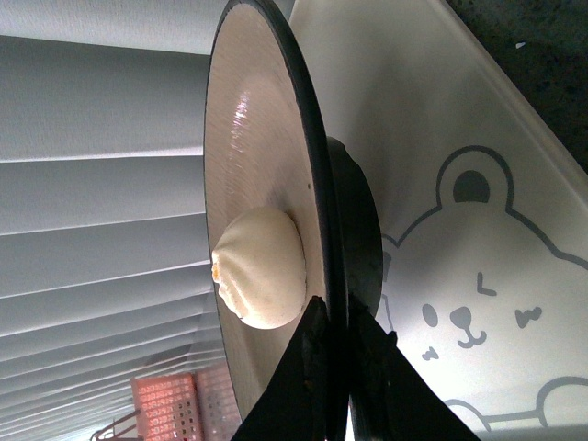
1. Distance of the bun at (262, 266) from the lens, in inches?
6.1 inches
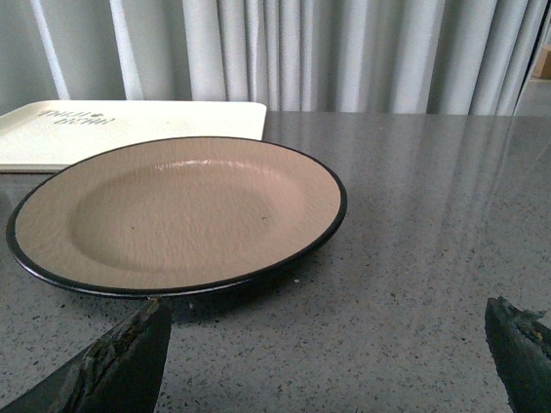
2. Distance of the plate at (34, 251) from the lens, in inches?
8.7 inches
